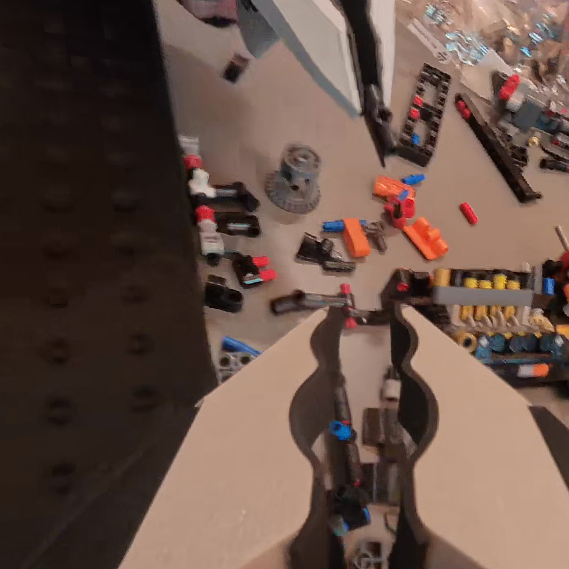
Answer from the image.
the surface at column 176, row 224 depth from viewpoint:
219 millimetres
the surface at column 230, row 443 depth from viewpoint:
85 millimetres
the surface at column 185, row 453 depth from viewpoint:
84 millimetres
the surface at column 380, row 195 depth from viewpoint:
282 millimetres
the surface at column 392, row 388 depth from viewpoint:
203 millimetres
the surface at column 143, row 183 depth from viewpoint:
228 millimetres
